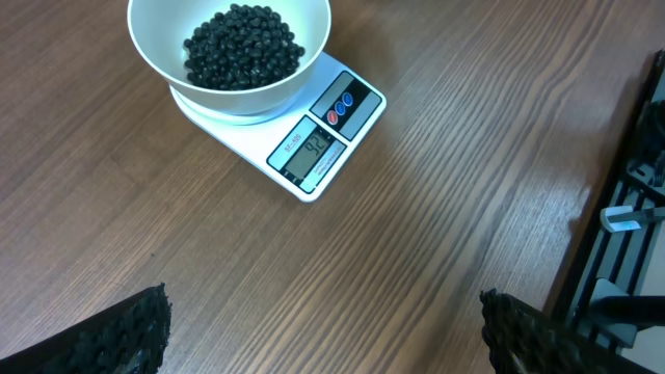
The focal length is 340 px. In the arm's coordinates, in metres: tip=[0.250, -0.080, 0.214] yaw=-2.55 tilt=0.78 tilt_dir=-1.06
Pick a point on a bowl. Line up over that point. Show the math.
Bowl: at (162, 20)
Where the gripper would land: (311, 302)
Offset right in the picture ~ -0.147 m
Offset up in the picture ~ 0.244 m
Picture right, in the arm's axes = (cos(yaw), sin(yaw)) = (cos(-2.55), sin(-2.55)) = (-0.830, -0.558)
Picture up, in the arm's axes = (-sin(yaw), cos(yaw)) = (0.558, -0.830)
Move = offset right * picture right + offset up * picture up = -0.147 * (-0.830, -0.558) + 0.244 * (0.558, -0.830) = (0.258, -0.120) m
New position = tip + move = (0.250, -0.080) + (0.258, -0.120) = (0.508, -0.200) m
Distance to move = sqrt(0.258**2 + (-0.120)**2) = 0.285 m
Lined up before the move (within 0.02 m)? 0.285 >= 0.02, so no
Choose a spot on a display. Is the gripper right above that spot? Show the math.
Display: at (313, 150)
Where the gripper would land: (311, 302)
Offset right in the picture ~ -0.003 m
Offset up in the picture ~ 0.146 m
Picture right, in the arm's axes = (cos(yaw), sin(yaw)) = (cos(-2.55), sin(-2.55)) = (-0.830, -0.558)
Picture up, in the arm's axes = (-sin(yaw), cos(yaw)) = (0.558, -0.830)
Move = offset right * picture right + offset up * picture up = -0.003 * (-0.830, -0.558) + 0.146 * (0.558, -0.830) = (0.084, -0.120) m
New position = tip + move = (0.250, -0.080) + (0.084, -0.120) = (0.334, -0.200) m
Distance to move = sqrt(0.084**2 + (-0.120)**2) = 0.146 m
Lined up (within 0.02 m)? 0.146 >= 0.02, so no
